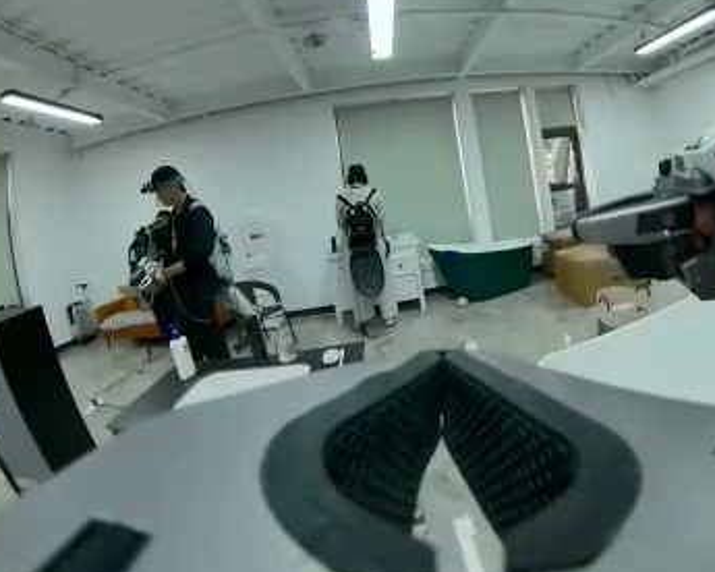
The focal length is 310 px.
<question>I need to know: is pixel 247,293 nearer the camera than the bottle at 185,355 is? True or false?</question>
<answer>false</answer>
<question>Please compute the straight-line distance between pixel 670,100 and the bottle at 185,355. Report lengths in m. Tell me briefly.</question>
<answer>5.93 m or so.</answer>
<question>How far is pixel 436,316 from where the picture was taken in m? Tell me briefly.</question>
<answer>Estimated at 3.16 m.</answer>
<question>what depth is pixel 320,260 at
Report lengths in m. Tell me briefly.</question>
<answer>Looks like 3.81 m.</answer>
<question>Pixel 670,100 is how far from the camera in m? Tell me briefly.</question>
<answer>2.52 m or so.</answer>
